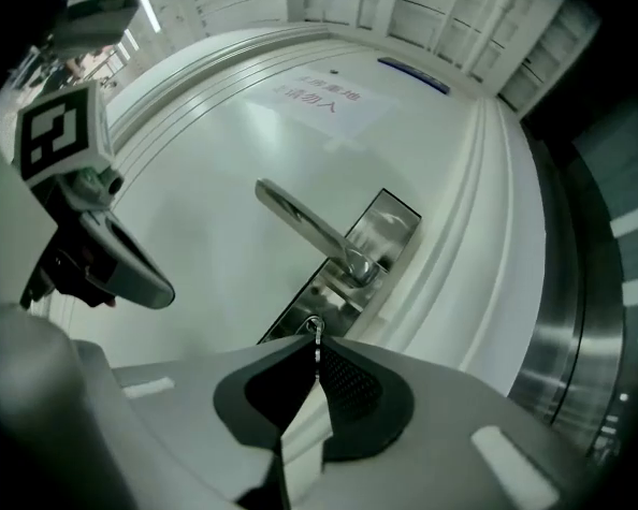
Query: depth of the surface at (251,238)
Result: 195 mm
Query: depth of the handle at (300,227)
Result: 135 mm
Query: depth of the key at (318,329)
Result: 158 mm
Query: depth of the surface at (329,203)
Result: 208 mm
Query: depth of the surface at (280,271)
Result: 187 mm
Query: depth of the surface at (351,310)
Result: 164 mm
